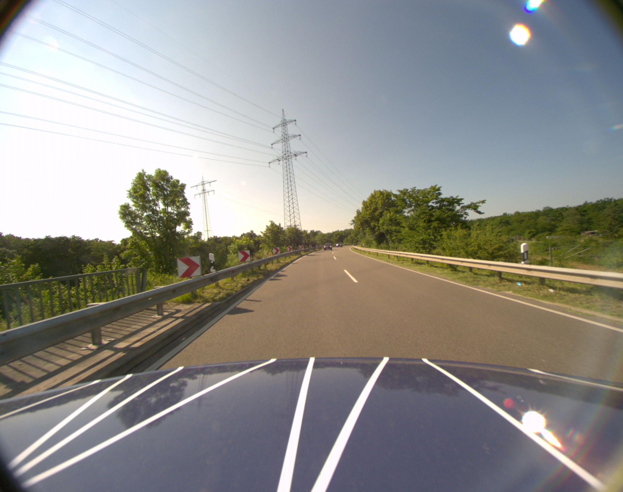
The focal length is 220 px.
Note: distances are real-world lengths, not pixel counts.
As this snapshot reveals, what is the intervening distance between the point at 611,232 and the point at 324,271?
10162cm

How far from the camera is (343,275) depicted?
10.7 metres

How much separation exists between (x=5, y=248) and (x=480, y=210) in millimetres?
111132

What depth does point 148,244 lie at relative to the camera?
13070 millimetres

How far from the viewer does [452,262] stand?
899cm

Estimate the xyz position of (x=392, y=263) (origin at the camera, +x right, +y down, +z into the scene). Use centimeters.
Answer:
(545, 105, 1500)

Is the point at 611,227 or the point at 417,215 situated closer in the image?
the point at 417,215

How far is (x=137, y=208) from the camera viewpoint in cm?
1336

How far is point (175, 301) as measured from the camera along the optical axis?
4690mm

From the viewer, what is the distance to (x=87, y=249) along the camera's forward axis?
74417 millimetres

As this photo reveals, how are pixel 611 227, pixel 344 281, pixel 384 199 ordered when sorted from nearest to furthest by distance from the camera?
pixel 344 281, pixel 384 199, pixel 611 227

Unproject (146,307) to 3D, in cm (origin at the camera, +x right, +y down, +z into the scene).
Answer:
(-297, 105, 391)

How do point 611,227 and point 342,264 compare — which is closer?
point 342,264

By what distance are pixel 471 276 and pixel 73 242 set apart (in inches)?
4312

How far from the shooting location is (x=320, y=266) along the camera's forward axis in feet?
48.9

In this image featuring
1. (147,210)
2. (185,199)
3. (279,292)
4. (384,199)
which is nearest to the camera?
(279,292)

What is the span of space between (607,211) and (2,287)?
11502 cm

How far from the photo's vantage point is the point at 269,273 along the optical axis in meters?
12.2

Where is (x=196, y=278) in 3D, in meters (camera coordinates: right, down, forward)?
(-2.97, 0.76, 5.60)

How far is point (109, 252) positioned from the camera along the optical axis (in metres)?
79.5

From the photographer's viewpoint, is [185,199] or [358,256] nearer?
[185,199]

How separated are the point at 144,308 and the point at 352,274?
8510 millimetres

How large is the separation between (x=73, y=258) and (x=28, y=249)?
9.66 m
